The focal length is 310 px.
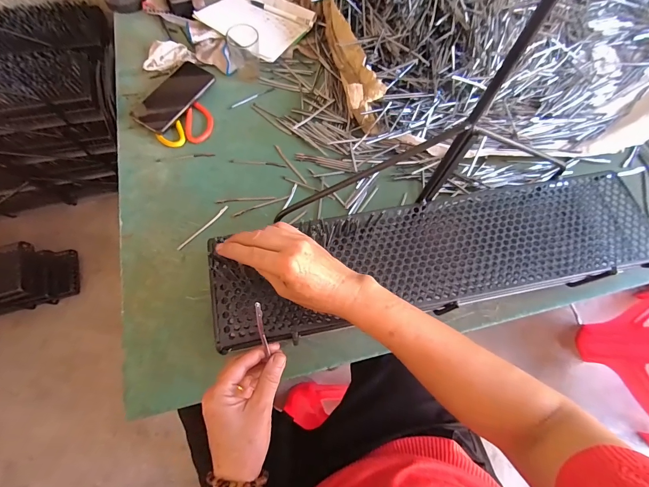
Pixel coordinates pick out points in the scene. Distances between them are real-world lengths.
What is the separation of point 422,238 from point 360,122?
10.62 inches

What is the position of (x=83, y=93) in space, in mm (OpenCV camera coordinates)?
(-619, -387, 777)

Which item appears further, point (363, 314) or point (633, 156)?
point (633, 156)

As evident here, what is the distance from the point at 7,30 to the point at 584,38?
1.384m

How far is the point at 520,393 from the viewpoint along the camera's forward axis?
0.284 m

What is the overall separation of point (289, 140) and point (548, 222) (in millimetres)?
432

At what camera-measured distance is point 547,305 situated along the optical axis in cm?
48.9

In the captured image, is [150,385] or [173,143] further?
[173,143]

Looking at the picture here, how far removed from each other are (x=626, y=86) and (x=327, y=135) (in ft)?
2.122

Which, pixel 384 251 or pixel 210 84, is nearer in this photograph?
pixel 384 251

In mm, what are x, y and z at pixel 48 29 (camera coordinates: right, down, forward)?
(-731, -568, 796)

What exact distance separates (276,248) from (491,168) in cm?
47.4

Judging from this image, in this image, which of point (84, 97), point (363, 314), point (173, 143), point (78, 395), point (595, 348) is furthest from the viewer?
point (595, 348)

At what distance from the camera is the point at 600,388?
3.420ft

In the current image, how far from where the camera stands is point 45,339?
3.277 ft

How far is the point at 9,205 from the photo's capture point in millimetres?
1040

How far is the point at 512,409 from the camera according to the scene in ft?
0.916

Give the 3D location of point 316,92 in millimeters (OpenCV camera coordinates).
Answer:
(-17, -304, 618)

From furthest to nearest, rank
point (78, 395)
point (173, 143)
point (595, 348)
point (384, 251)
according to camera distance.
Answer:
point (595, 348), point (78, 395), point (173, 143), point (384, 251)

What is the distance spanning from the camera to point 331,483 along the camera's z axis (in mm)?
384

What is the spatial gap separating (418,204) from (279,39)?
47.9 cm

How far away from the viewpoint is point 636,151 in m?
0.606

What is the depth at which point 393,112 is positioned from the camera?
564 millimetres
